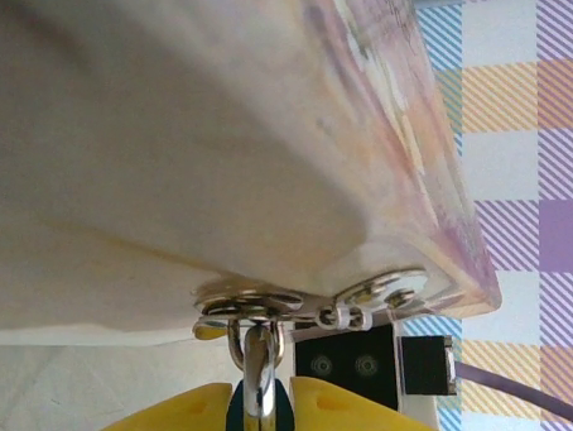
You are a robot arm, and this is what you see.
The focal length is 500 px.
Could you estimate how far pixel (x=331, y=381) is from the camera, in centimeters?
It's roughly 19.7 centimeters from the lens.

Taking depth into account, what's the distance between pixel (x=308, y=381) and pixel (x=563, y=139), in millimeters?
645 millimeters or so.

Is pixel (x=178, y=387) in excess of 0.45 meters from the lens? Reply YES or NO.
NO

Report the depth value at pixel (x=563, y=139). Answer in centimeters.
Close to 62.6 centimeters.

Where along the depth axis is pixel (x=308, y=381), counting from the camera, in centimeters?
8.8 centimeters or so.

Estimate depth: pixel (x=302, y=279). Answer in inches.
3.3 inches from the camera.

